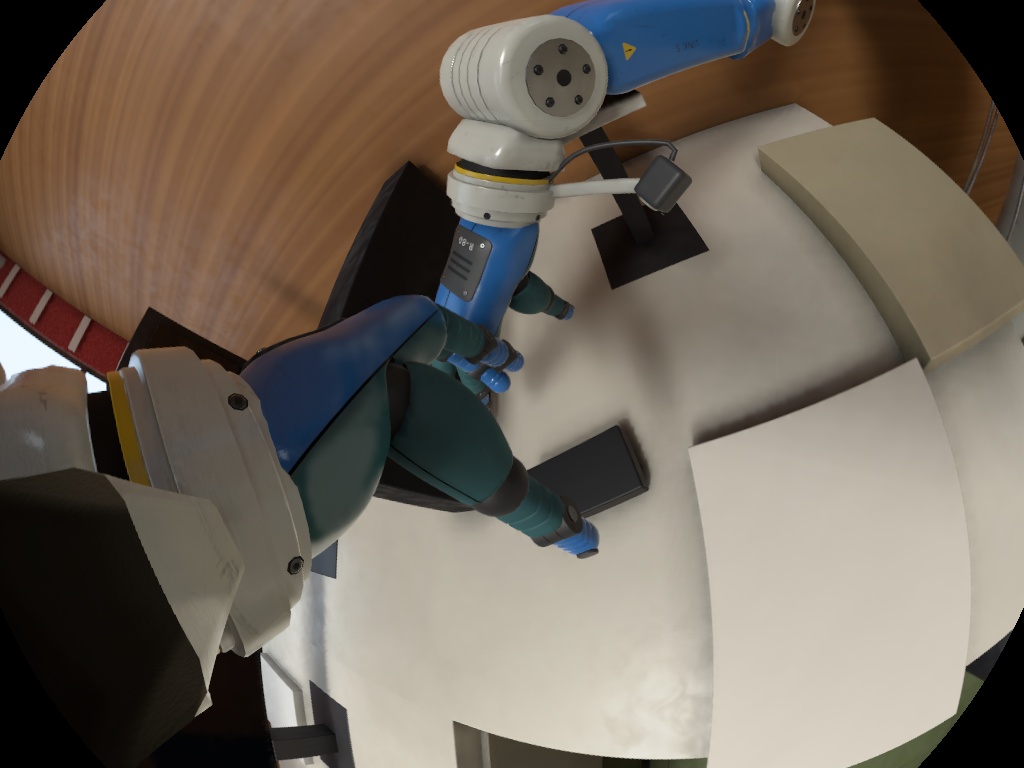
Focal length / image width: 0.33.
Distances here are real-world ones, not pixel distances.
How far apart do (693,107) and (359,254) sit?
1.756 ft

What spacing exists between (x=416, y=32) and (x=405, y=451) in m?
0.523

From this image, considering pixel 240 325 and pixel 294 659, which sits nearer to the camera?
pixel 294 659

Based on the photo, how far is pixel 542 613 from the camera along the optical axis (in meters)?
0.264

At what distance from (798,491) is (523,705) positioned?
1.016ft

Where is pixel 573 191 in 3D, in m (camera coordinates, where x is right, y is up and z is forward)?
(0.033, 0.105, 0.161)

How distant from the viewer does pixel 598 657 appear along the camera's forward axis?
216 millimetres

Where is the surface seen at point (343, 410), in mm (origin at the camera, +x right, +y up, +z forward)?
(-34, -5, 62)

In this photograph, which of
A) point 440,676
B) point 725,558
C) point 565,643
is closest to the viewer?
point 725,558

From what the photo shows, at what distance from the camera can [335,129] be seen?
0.368 m

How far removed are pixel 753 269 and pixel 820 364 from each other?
0.122 meters

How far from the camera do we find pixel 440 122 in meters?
0.390

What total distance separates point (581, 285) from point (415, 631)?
48.4 centimetres

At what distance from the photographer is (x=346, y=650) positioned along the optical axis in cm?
38.1

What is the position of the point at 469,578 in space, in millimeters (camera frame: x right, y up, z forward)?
(-46, -212, 324)

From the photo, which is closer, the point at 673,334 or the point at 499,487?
the point at 499,487

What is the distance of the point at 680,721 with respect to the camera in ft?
0.483

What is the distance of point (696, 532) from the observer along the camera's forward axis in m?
0.222

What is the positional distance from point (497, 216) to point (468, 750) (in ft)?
1.794

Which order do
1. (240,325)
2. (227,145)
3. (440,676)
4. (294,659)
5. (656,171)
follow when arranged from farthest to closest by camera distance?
(240,325) > (294,659) > (227,145) > (440,676) > (656,171)

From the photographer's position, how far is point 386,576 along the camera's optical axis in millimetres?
396

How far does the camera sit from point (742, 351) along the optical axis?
253 mm
